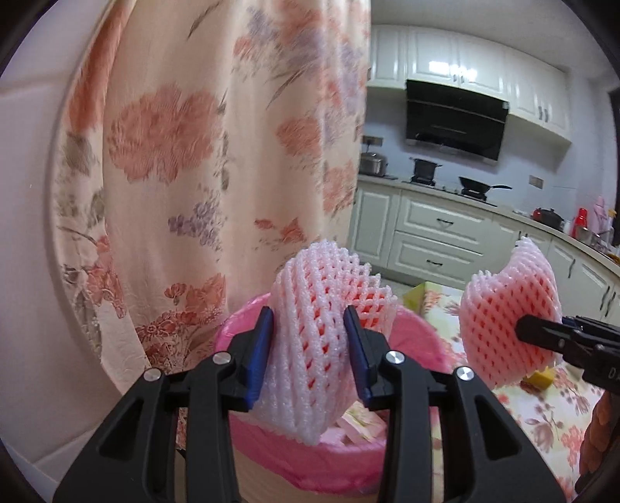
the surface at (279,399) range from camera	4 inches
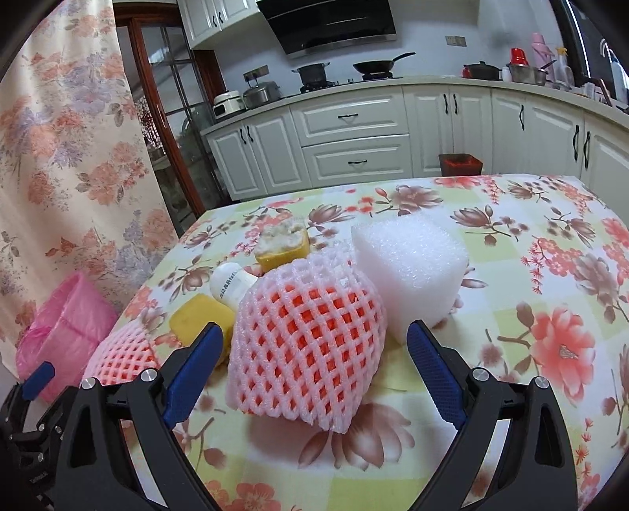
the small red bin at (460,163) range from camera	45 inches
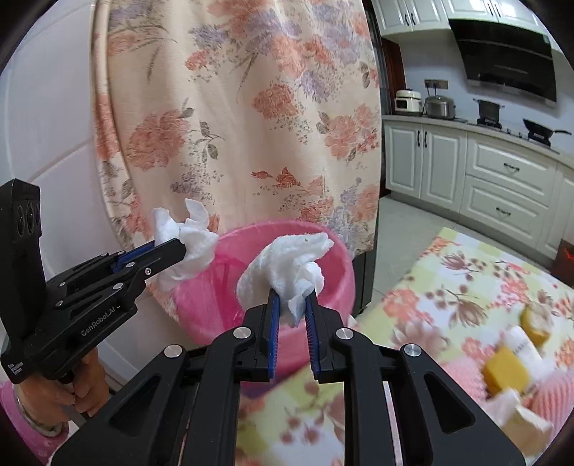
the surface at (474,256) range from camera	12 inches
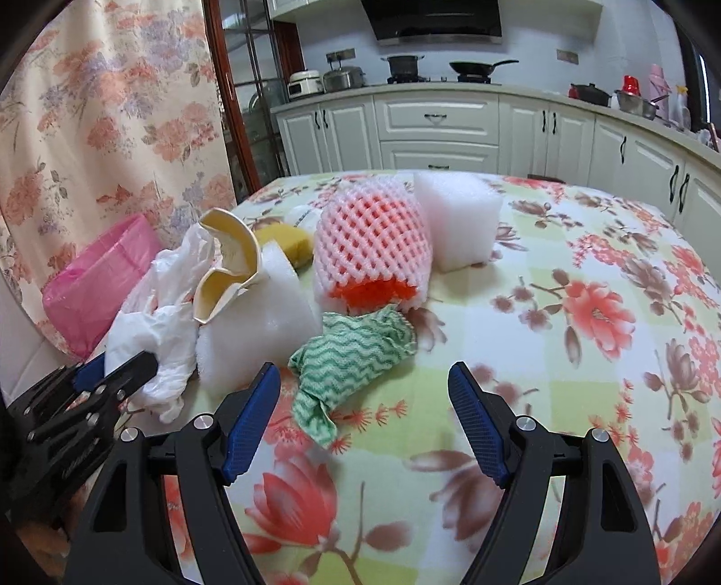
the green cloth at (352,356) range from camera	5 inches
